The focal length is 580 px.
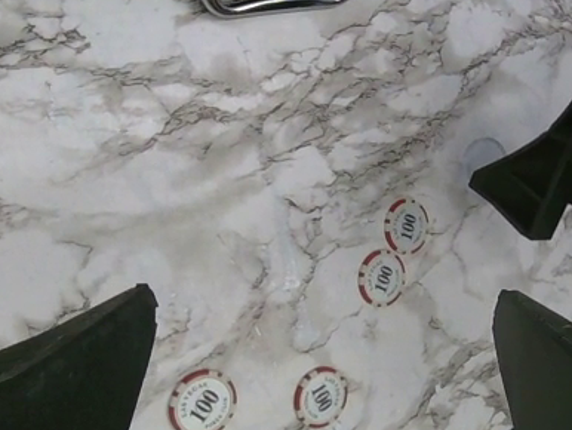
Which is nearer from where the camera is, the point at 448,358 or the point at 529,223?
the point at 529,223

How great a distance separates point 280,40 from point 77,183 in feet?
0.48

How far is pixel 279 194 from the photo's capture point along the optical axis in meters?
0.36

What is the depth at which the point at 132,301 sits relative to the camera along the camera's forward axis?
142 mm

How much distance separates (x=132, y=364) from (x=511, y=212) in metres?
0.28

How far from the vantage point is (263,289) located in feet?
1.18

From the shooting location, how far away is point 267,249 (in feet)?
1.18

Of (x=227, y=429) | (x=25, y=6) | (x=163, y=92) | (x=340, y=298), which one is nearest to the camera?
(x=25, y=6)

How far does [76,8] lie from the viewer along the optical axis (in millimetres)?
305

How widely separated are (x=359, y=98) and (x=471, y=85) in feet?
0.37

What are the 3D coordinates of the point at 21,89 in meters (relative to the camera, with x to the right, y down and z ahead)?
(-0.126, -0.060, 0.294)

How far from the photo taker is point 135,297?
146mm

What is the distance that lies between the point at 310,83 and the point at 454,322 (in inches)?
8.43

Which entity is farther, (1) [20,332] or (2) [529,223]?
(2) [529,223]

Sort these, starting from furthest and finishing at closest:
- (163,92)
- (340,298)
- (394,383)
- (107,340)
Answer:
(394,383) → (340,298) → (163,92) → (107,340)

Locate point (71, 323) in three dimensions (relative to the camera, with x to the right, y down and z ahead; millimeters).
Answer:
(-43, 22, 120)

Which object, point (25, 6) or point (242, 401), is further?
point (242, 401)

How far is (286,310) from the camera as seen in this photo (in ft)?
1.21

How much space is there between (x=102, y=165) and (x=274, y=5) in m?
0.14

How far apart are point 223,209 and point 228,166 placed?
25 mm

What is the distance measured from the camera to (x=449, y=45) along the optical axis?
43.2cm

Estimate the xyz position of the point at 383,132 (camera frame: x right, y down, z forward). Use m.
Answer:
(0.068, -0.057, 0.403)

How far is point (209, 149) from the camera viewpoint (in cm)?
34.1
